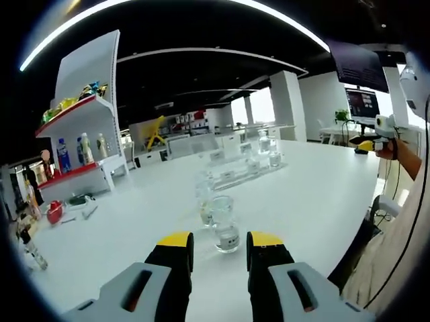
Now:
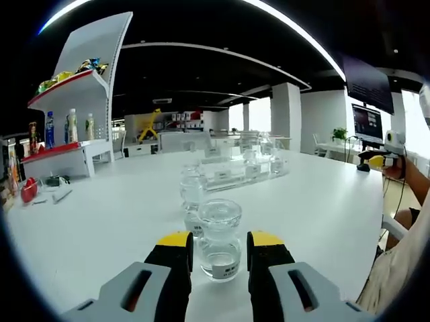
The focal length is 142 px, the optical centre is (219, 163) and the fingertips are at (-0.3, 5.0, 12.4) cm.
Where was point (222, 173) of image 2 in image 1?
[226, 173]
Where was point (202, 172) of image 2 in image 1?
[210, 174]
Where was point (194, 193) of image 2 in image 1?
[205, 194]
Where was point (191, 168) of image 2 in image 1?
[200, 174]
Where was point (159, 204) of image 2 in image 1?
[178, 205]
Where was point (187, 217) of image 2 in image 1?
[201, 212]
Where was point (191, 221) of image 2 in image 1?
[205, 213]
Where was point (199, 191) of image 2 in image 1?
[208, 192]
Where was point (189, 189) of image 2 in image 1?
[200, 192]
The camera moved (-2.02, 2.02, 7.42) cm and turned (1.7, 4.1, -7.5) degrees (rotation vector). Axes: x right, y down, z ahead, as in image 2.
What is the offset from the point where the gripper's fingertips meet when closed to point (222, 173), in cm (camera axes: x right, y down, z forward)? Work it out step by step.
Match in image 1: (226, 173)
Lens distortion: small
Without the rotation = (226, 173) rotated by (-1.7, -4.1, 7.5) degrees = (214, 177)
Disparity in x = 214 - 222 = -8 px, too small to triangulate
Depth by eye: about 38.1 cm
Right of the camera = (x - centre x) * depth / focal length = (222 - 219) * 38.1 / 142 = 0.8 cm
Down from the camera = (y - centre y) * depth / focal length = (173 - 163) * 38.1 / 142 = 2.7 cm
From the fingertips = (right, down, depth) - fingertips = (0.8, 2.7, 38.1) - (-0.3, 5.0, 12.4) = (1.1, -2.3, 25.7) cm
Would closing now pinch that exact spot? no
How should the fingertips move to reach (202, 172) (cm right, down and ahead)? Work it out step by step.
Match in image 1: (210, 174)
Lens distortion: small
Without the rotation = (210, 174) rotated by (-1.7, -4.1, 7.5) degrees = (198, 176)
Disparity in x = 198 - 202 = -4 px, too small to triangulate
Depth by eye: about 37.6 cm
Right of the camera = (x - centre x) * depth / focal length = (202 - 219) * 37.6 / 142 = -4.5 cm
Down from the camera = (y - centre y) * depth / focal length = (172 - 163) * 37.6 / 142 = 2.4 cm
From the fingertips = (right, down, depth) - fingertips = (-4.5, 2.4, 37.6) - (-0.3, 5.0, 12.4) = (-4.2, -2.6, 25.2) cm
Would closing now pinch that exact spot? no
